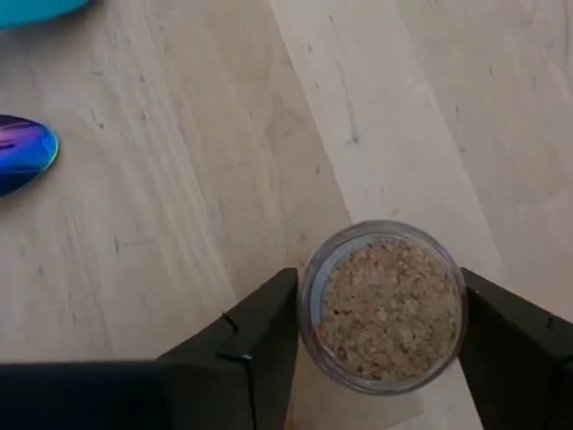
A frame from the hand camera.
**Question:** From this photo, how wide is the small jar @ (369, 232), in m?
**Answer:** 0.04 metres

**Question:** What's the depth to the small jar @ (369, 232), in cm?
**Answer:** 9 centimetres

